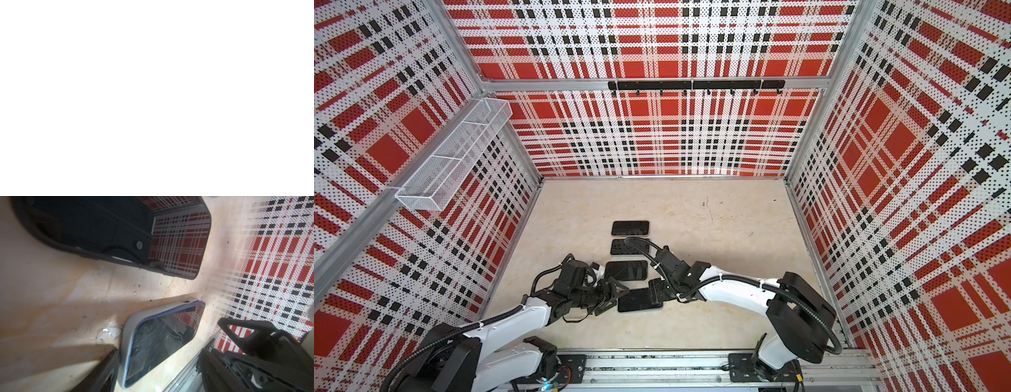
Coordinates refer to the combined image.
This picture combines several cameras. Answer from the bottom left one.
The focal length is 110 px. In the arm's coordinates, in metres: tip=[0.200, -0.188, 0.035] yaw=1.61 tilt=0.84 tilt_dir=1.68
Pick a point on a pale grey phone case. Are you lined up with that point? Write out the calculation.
Pale grey phone case: at (129, 331)
Spot straight below the gripper: (145, 346)
Error right in the image ≈ -0.012 m
Error up in the image ≈ 0.022 m
Image right, in the arm's axes = (cos(yaw), sin(yaw)) = (cos(1.61), sin(1.61)) = (-0.039, 0.999)
Image up, in the arm's axes = (-sin(yaw), cos(yaw)) = (-0.999, -0.039)
Move = error right * image right + error up * image up = -0.012 * (-0.039, 0.999) + 0.022 * (-0.999, -0.039) = (-0.022, -0.013) m
Target = tip + move = (0.200, -0.188) + (-0.022, -0.013) = (0.178, -0.201) m
Length of the move = sqrt((-0.022)^2 + (-0.013)^2) = 0.026 m
Lined up (within 0.02 m)? 0.026 >= 0.02, so no
